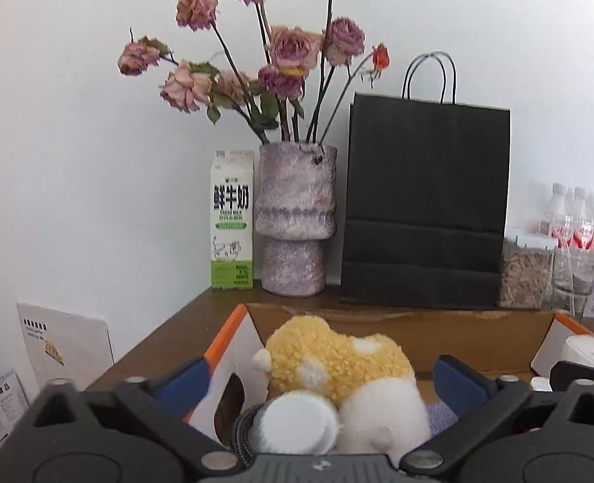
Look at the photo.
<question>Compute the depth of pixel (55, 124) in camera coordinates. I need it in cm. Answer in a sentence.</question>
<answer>The estimated depth of pixel (55, 124) from the camera is 71.1 centimeters.</answer>
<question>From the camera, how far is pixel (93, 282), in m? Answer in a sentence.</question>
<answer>From the viewpoint of this photo, pixel (93, 282) is 0.754 meters away.</answer>
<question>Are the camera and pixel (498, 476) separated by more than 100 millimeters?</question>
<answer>No</answer>
